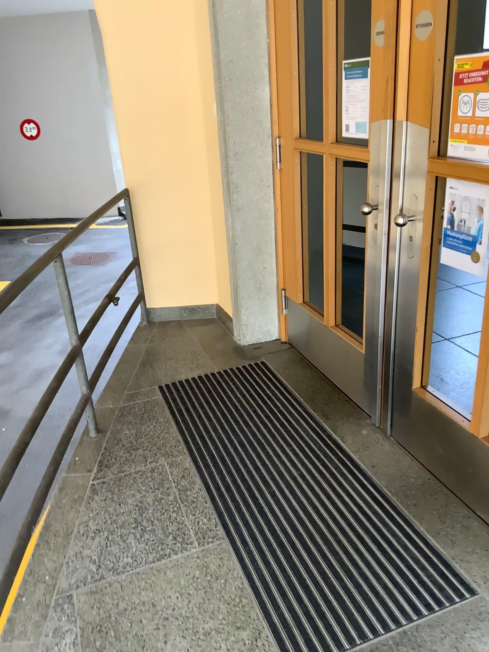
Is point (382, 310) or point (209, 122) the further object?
point (209, 122)

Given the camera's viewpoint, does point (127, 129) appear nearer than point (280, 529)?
No

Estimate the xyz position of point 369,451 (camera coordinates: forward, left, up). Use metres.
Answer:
(2.36, -0.54, -0.57)

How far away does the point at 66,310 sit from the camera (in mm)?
2295

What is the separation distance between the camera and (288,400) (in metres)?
2.80

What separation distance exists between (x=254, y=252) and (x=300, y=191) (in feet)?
1.53

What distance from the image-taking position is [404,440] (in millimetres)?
2311

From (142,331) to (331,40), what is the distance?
217 cm

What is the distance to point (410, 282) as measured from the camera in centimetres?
208

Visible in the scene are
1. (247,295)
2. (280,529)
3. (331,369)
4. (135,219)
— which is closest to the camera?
(280,529)

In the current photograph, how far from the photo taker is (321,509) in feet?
6.74

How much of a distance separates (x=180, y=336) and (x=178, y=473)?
4.68ft

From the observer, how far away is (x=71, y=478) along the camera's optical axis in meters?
2.31

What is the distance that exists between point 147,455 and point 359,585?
42.8 inches

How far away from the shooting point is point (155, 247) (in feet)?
12.2

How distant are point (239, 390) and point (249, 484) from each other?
0.77 m

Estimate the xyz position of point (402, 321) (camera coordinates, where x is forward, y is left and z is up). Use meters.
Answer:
(2.15, -0.63, -0.01)

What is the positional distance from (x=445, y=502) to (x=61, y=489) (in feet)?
5.02

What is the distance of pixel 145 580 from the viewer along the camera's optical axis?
180 cm

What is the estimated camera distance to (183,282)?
3.82 meters

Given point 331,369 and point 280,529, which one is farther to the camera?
point 331,369

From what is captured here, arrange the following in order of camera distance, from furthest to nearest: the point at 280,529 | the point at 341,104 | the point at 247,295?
the point at 247,295
the point at 341,104
the point at 280,529

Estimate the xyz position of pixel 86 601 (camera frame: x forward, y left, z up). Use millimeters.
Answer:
(1748, 503, -906)
